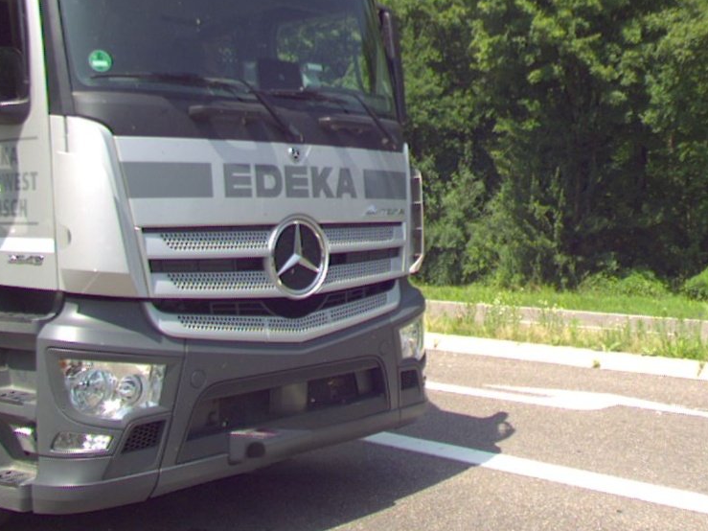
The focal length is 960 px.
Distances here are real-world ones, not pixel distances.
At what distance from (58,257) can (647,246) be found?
2510 cm

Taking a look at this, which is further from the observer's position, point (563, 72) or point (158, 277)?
point (563, 72)

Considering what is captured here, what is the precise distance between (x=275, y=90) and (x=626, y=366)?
542 cm

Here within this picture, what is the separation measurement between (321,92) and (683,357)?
538 cm

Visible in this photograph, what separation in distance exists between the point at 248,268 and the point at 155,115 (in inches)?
31.2

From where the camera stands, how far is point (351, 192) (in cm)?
492

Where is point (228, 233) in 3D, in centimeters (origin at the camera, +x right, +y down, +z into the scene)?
(-56, -14, 432)

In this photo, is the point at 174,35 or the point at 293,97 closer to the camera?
the point at 293,97

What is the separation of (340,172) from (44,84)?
1.50 metres

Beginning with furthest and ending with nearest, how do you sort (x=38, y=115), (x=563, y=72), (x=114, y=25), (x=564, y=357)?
1. (x=563, y=72)
2. (x=564, y=357)
3. (x=114, y=25)
4. (x=38, y=115)

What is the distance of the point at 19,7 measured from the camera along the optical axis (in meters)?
5.55

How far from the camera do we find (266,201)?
446 cm

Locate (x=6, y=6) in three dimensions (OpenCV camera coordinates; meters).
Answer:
(-1.99, -1.45, 5.50)

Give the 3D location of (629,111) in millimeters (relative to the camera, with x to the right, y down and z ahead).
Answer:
(7270, -3917, 24659)

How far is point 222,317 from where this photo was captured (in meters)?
4.29

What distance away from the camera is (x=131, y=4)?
607 centimetres

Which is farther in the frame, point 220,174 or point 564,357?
point 564,357

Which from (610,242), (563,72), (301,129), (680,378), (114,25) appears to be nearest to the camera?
(301,129)

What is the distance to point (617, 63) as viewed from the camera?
2418cm

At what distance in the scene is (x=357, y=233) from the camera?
16.2ft

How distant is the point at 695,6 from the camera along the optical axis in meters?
22.2

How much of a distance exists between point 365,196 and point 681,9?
23.6 meters

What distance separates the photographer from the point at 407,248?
17.2 feet
